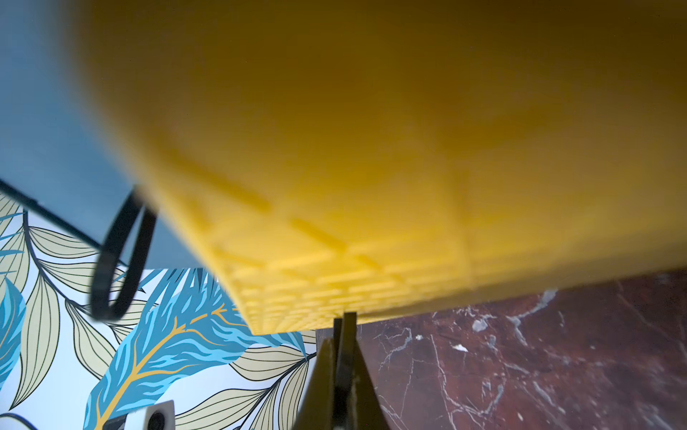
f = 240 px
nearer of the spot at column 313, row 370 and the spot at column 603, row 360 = spot at column 313, row 370
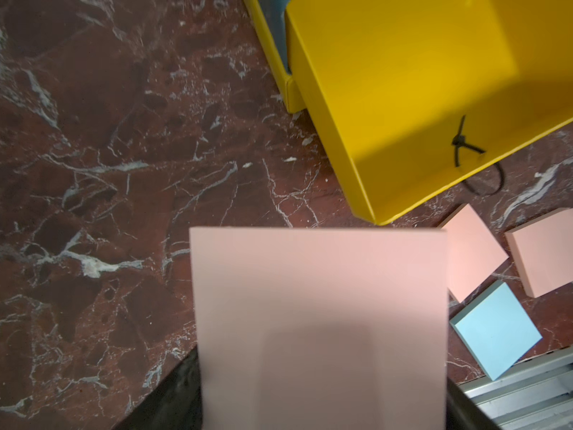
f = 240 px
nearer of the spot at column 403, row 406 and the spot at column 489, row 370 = spot at column 403, row 406
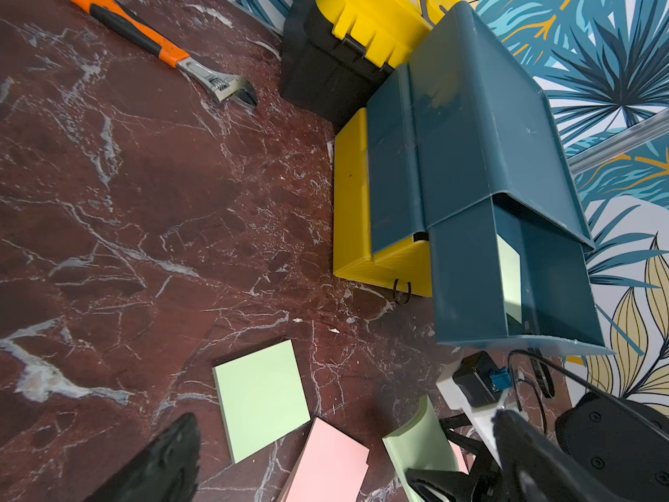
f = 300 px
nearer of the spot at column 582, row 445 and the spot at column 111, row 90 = spot at column 582, row 445
